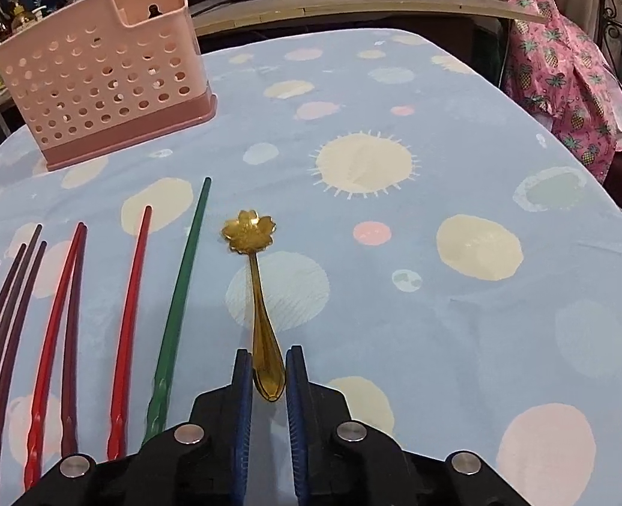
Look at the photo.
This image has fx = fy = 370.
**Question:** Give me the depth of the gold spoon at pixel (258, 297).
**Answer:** 16.7 centimeters

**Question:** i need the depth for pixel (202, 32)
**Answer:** 50.9 centimeters

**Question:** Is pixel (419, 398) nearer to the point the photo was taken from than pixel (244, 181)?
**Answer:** yes

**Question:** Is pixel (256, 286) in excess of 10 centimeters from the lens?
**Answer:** yes

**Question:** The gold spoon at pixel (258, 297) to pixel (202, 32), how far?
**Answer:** 53.2 centimeters

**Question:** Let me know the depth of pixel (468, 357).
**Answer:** 13.7 centimeters

